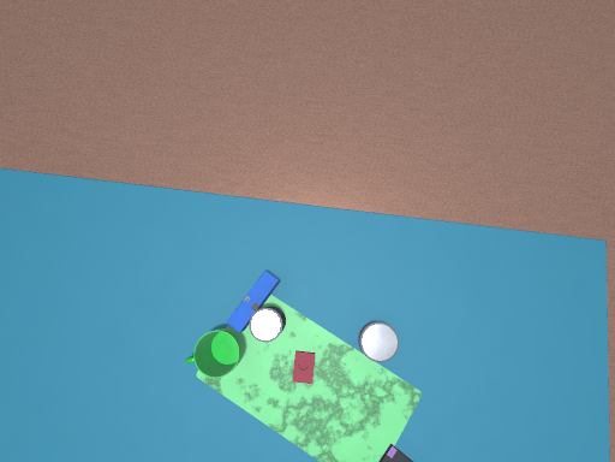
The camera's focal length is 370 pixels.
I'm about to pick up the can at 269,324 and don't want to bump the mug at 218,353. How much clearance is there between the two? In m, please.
0.034
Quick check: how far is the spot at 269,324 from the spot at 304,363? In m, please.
0.164
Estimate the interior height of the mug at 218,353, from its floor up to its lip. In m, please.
0.106
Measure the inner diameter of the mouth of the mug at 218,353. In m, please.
0.086
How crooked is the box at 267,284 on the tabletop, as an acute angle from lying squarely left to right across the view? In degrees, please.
54
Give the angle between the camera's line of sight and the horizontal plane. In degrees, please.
80
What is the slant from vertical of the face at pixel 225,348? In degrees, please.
90
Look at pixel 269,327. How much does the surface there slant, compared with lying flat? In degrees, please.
0
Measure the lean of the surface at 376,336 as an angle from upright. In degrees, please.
90
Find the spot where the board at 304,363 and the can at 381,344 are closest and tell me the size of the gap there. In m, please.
0.099
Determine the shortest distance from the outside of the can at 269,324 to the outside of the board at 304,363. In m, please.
0.052
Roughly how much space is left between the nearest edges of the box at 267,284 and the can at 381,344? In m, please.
0.214
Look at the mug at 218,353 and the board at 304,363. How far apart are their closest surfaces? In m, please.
0.111
